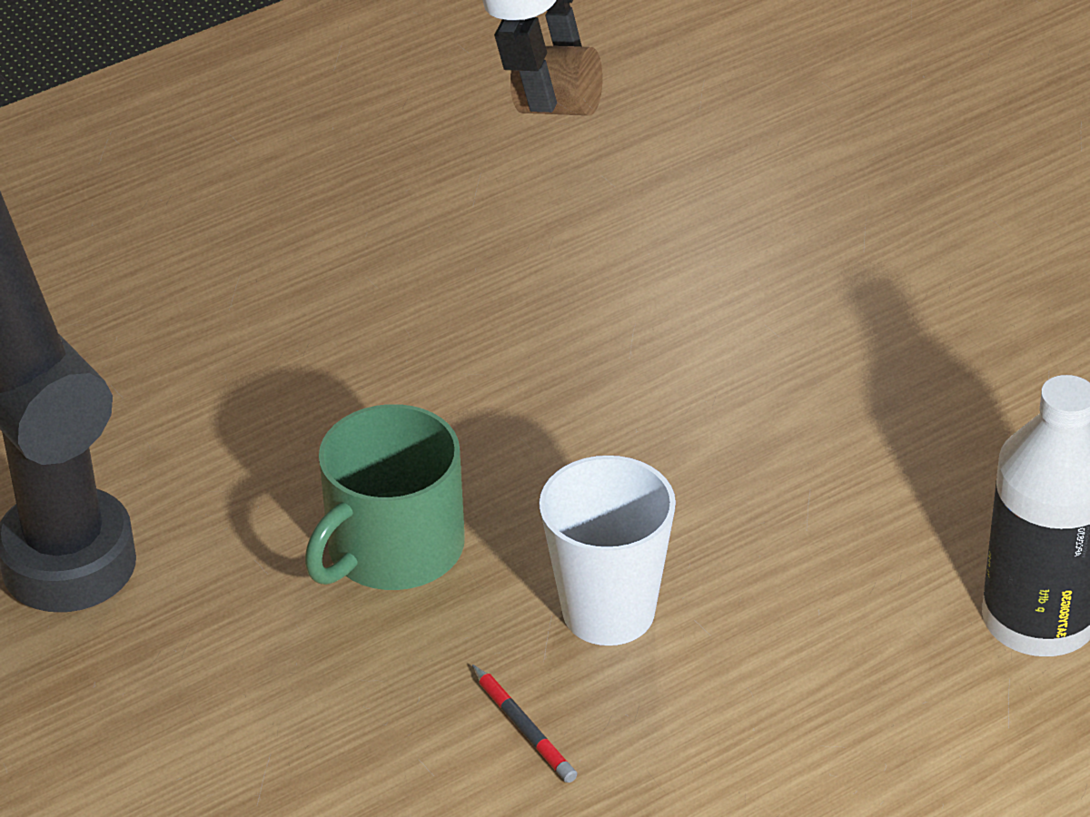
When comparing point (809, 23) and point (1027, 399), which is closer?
point (1027, 399)

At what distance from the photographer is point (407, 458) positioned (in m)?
1.83

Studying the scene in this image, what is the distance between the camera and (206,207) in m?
2.06

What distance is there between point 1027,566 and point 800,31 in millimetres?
633

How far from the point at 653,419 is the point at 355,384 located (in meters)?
0.20

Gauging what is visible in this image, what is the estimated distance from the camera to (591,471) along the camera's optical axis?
5.710 ft

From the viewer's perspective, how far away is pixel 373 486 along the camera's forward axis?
1839mm

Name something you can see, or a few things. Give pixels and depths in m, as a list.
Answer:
- bottle (1043, 528): 1.669 m
- mug (395, 526): 1.753 m

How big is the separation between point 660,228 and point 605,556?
40.9 centimetres

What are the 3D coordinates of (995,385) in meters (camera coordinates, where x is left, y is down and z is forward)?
(-0.289, -0.015, 1.911)

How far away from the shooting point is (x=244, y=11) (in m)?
3.86

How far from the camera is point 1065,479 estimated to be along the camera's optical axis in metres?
1.65

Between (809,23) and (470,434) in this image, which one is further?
(809,23)

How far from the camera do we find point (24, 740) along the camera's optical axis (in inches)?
67.25

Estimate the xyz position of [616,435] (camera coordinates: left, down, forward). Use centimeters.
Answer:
(-4.5, 1.7, 188.5)

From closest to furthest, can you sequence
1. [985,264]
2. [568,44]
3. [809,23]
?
[568,44]
[985,264]
[809,23]

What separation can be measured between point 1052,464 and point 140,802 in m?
0.54

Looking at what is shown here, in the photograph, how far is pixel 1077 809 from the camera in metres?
1.65
